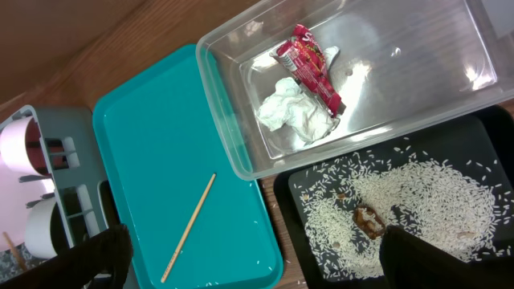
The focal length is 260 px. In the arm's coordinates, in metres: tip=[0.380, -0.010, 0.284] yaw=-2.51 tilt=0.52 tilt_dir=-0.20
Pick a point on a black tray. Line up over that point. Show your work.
Black tray: pixel (474, 136)
Where the gripper would land: (330, 159)
Gap right in the picture ≈ 0.162 m
Gap up in the picture ≈ 0.033 m
Picture right, in the arm's axes = (cos(yaw), sin(yaw)) = (cos(-2.51), sin(-2.51)) = (-0.807, -0.590)
Picture up, in the arm's axes = (-sin(yaw), cos(yaw)) = (0.590, -0.807)
Move = gap right × picture right + gap up × picture up = 0.162 × (-0.807, -0.590) + 0.033 × (0.590, -0.807) = (-0.111, -0.122) m
New position = tip + move = (0.380, -0.010) + (-0.111, -0.122) = (0.269, -0.132) m
Distance to move = √((-0.111)² + (-0.122)²) = 0.165 m
Already lined up (within 0.02 m)? 0.165 ≥ 0.02, so no
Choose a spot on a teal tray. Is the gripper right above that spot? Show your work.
Teal tray: pixel (163, 152)
Where the gripper would land: (330, 159)
Gap right in the picture ≈ -0.294 m
Gap up in the picture ≈ -0.002 m
Picture right, in the arm's axes = (cos(yaw), sin(yaw)) = (cos(-2.51), sin(-2.51)) = (-0.807, -0.590)
Picture up, in the arm's axes = (-sin(yaw), cos(yaw)) = (0.590, -0.807)
Move = gap right × picture right + gap up × picture up = -0.294 × (-0.807, -0.590) + (-0.002) × (0.590, -0.807) = (0.236, 0.175) m
New position = tip + move = (0.380, -0.010) + (0.236, 0.175) = (0.616, 0.165) m
Distance to move = √(0.236² + 0.175²) = 0.294 m
Lined up (within 0.02 m)? 0.294 ≥ 0.02, so no
